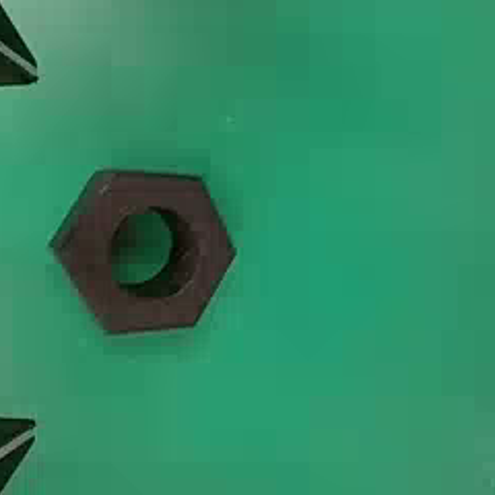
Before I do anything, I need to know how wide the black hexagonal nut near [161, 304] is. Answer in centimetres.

9.7 centimetres

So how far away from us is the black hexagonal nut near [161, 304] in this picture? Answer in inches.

9.8 inches

